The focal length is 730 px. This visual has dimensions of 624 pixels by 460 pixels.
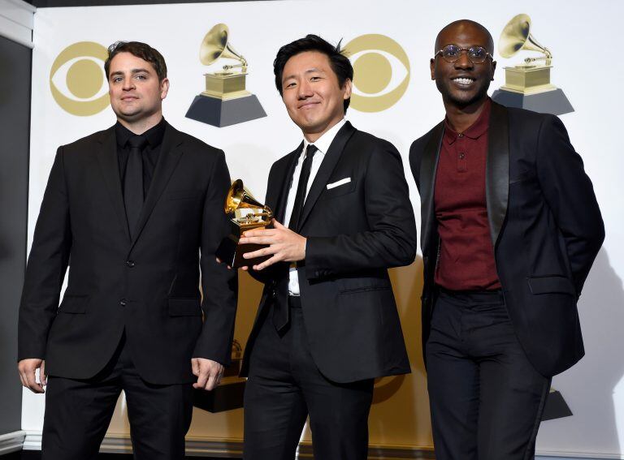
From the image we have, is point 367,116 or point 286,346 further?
point 367,116

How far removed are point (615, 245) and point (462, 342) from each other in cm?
199

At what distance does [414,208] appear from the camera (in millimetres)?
4039

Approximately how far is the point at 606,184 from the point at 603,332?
800 mm

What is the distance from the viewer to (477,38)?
95.6 inches

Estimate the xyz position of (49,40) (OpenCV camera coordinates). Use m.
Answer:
(-1.60, -1.16, 4.46)

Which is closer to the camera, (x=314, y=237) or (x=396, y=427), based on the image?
(x=314, y=237)

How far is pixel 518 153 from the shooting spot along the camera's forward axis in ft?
7.62

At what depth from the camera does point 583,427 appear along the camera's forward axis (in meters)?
3.94

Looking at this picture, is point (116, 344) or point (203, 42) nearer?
point (116, 344)

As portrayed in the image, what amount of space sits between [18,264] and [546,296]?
3.21 m

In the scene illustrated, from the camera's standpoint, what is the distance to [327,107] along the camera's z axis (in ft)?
8.29

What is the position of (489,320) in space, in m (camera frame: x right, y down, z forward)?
(0.56, 0.28, 2.29)

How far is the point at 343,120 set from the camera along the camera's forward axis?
2596mm

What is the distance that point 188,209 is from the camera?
8.54ft

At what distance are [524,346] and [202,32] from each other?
2.89m

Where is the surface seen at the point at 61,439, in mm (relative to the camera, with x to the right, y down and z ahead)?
(-856, 716, 2494)

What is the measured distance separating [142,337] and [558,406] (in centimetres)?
249

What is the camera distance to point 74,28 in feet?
14.6

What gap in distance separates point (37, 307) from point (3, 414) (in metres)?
1.99

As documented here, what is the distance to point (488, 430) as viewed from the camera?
2.26 meters
